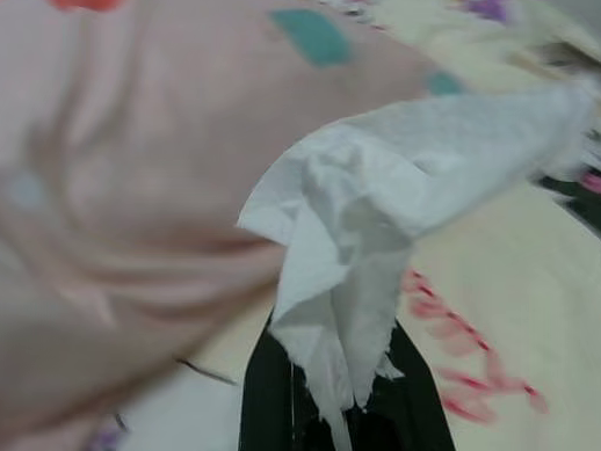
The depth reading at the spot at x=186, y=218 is 22.1 centimetres.
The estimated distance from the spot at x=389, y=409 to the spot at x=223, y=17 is 25.2 centimetres.
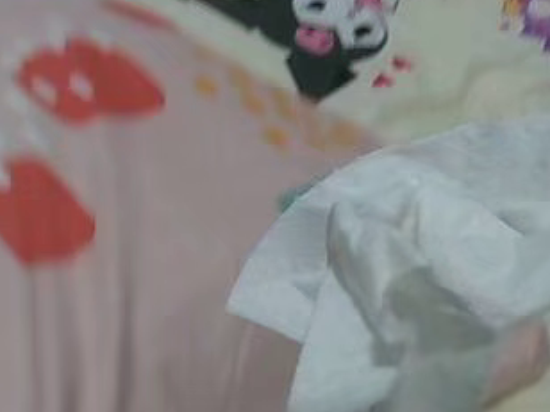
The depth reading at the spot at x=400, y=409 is 7.0 centimetres.
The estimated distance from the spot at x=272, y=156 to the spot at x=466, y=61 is 41.5 centimetres.
